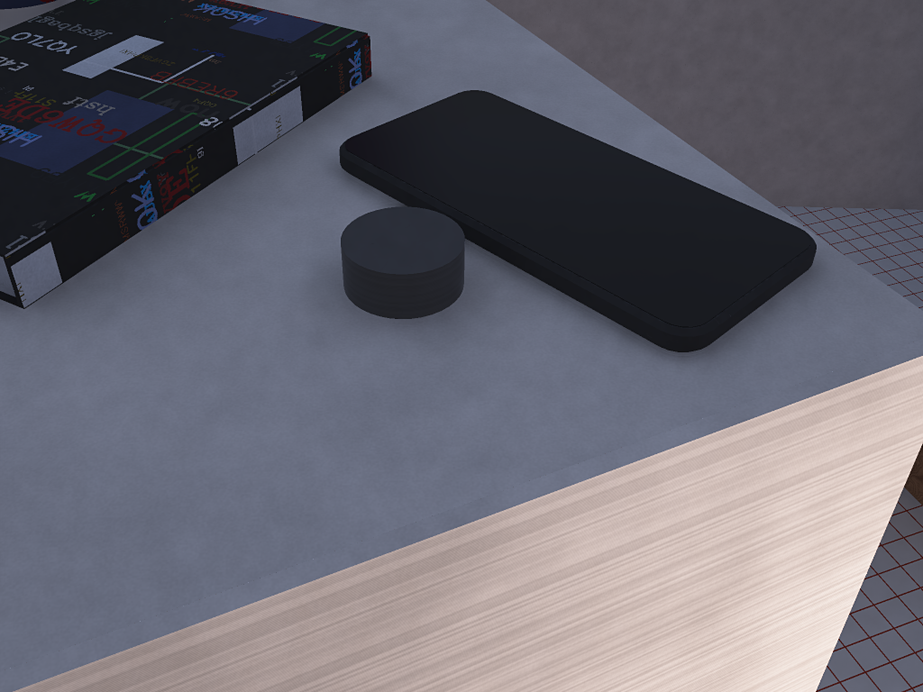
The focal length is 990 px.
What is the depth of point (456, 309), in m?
0.279
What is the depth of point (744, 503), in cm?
26.8
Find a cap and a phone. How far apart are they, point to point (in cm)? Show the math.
Cap: pixel (403, 262), depth: about 26.9 cm
Phone: pixel (585, 216), depth: about 30.3 cm
Offset in the image plane: about 5.6 cm
Depth offset = 30.3 - 26.9 = 3.4 cm
Distance = sqrt(offset in the image plane^2 + depth offset^2) = sqrt(5.6^2 + 3.4^2) = 6.6 cm
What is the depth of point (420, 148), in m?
0.335
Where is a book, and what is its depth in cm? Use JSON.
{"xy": [143, 117], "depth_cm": 32.9}
